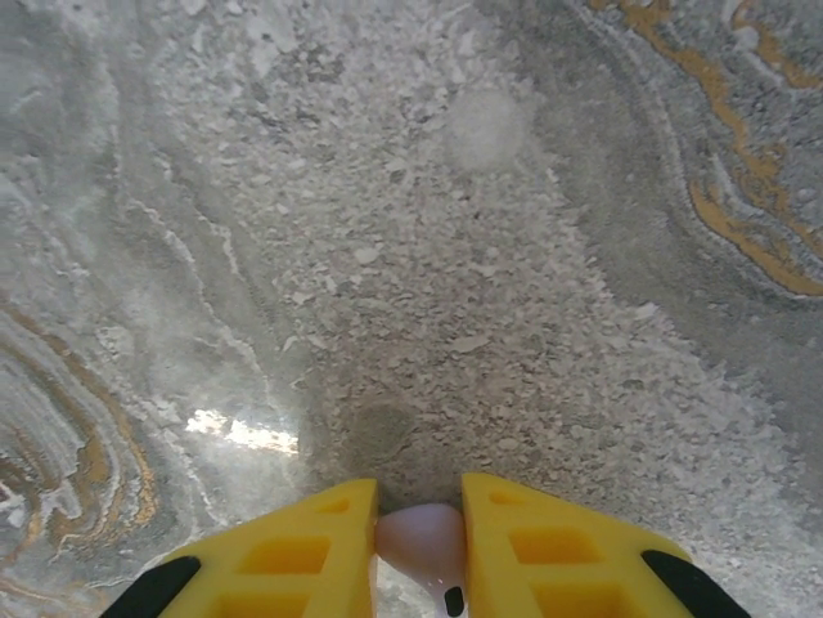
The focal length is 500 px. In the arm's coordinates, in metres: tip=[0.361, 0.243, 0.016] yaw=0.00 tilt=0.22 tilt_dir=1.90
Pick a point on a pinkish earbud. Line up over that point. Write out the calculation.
Pinkish earbud: pixel (423, 533)
Going straight down, the gripper lands at: (418, 499)
Gap right in the image ≈ 0.001 m
Gap up in the image ≈ 0.000 m
Image right, in the arm's axes = (cos(yaw), sin(yaw)) = (cos(0.00), sin(0.00)) = (1.000, 0.000)
Image up, in the arm's axes = (-sin(yaw), cos(yaw)) = (0.000, 1.000)
Move = gap right × image right + gap up × image up = 0.001 × (1.000, 0.000) + 0.000 × (0.000, 1.000) = (0.001, 0.000) m
Goal = tip + move = (0.361, 0.243) + (0.001, 0.000) = (0.362, 0.243) m
Length of the move = √(0.001² + 0.000²) = 0.001 m
Already lined up (within 0.02 m)? 0.001 < 0.02, so yes
